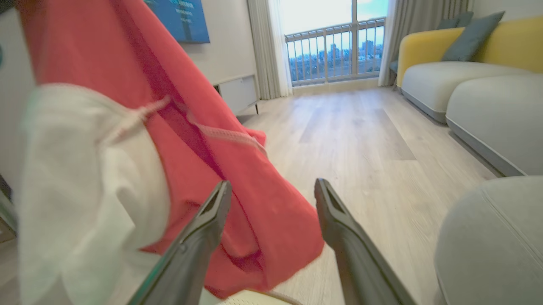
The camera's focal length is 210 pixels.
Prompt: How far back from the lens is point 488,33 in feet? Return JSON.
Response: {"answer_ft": 6.0}

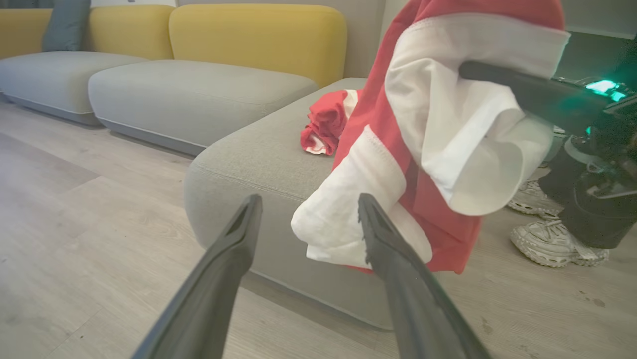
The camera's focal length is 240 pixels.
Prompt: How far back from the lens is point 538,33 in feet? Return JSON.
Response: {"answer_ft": 0.5}

